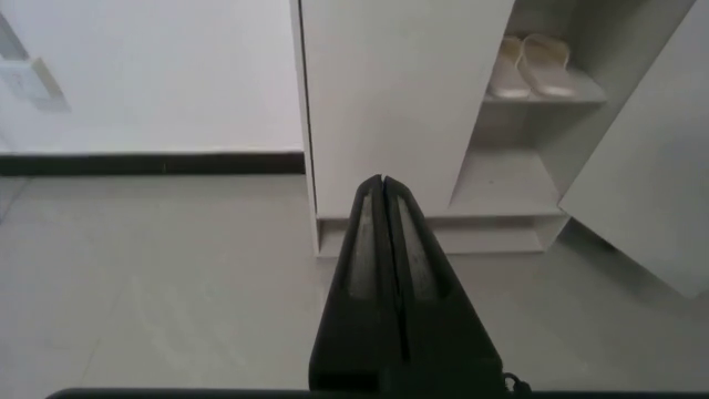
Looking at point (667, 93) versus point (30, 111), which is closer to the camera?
point (667, 93)

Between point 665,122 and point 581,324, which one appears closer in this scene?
point 665,122

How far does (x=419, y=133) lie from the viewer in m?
0.508

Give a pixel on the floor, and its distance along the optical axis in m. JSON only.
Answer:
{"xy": [166, 276], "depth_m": 0.694}

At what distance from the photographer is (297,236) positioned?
758mm

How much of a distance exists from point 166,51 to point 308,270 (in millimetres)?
482

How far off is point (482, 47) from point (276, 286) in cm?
51.6

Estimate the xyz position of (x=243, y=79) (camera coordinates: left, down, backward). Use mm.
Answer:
(213, -240, -709)

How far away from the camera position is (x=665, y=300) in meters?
0.679

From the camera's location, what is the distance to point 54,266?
2.323ft

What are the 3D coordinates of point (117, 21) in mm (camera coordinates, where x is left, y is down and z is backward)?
(406, -313, -630)

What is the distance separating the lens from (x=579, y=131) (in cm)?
62.2

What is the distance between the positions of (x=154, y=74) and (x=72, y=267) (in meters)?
0.405

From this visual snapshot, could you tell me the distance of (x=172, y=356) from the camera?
0.598m

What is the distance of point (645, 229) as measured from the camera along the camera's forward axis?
1.811 feet

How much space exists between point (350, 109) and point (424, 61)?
0.106 m

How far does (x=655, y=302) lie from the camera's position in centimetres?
67.7
